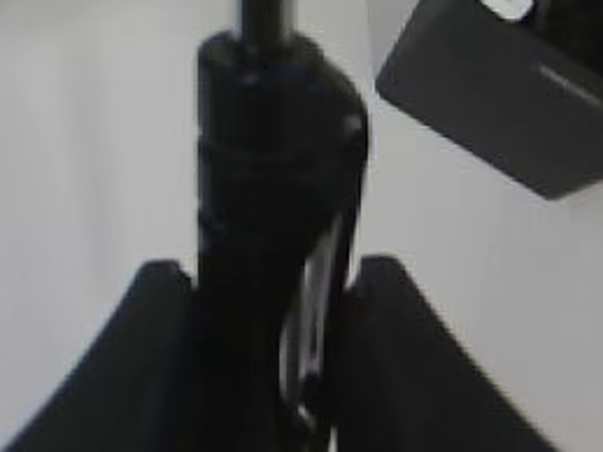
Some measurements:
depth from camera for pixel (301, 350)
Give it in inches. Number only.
4.5
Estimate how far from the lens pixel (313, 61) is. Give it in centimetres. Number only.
10.2
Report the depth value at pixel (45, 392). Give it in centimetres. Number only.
35.9
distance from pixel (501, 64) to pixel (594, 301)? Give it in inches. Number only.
4.4
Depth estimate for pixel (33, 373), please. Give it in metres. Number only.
0.358
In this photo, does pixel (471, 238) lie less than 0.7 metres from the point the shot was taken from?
Yep.
